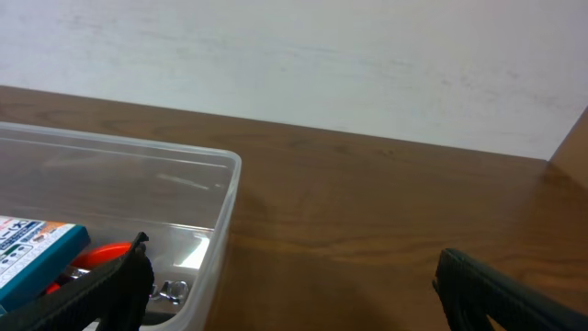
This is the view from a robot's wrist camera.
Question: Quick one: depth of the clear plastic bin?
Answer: about 315 mm

